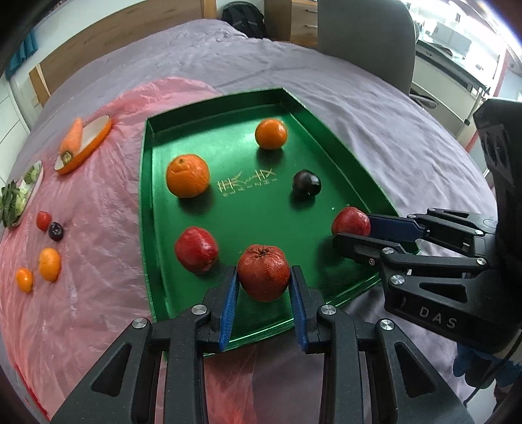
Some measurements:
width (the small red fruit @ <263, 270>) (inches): 1.2
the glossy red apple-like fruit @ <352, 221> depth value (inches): 5.6
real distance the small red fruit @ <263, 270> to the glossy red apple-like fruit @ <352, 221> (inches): 3.2
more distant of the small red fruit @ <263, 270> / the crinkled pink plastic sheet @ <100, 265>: crinkled pink plastic sheet
